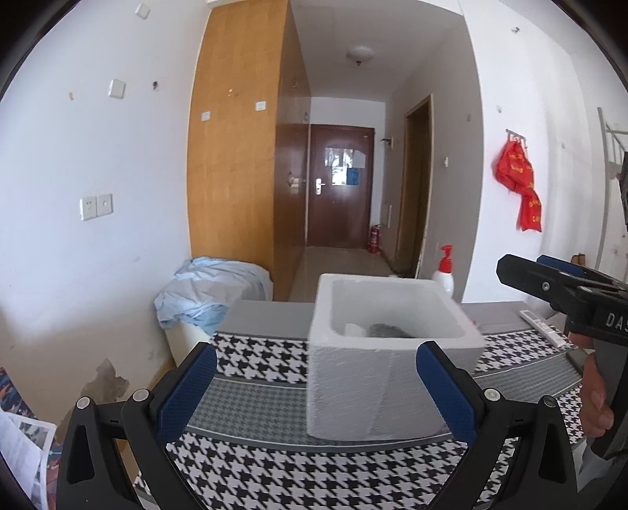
Input: What's the camera's distance to the white foam box seen at (x=393, y=377), in cm? Digits only.
Output: 20.3
Input: So how far away from us is the spot at (x=219, y=312) in this picture, in cm? Digits only.
Output: 106.1
Input: Verify: the houndstooth cloth seen at (x=275, y=479) has smaller depth from the camera than the wooden wardrobe seen at (x=236, y=157).
Output: Yep
Input: distance from the houndstooth cloth seen at (x=275, y=479) to the white foam box seen at (x=393, y=377), in cm? Digits only.
Output: 18.1
